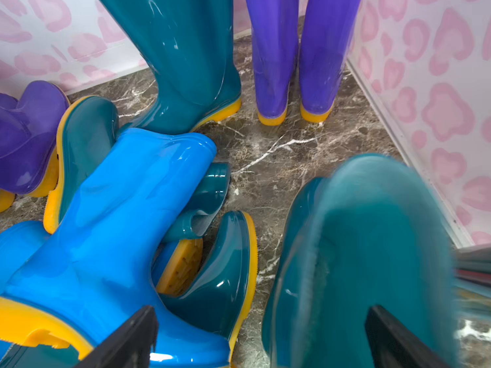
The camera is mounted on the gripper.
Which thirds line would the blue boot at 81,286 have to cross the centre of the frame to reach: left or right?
Right
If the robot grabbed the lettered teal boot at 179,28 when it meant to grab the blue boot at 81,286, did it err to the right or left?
Right
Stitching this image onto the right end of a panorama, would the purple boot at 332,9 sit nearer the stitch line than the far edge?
No
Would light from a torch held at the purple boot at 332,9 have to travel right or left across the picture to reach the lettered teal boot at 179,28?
Left
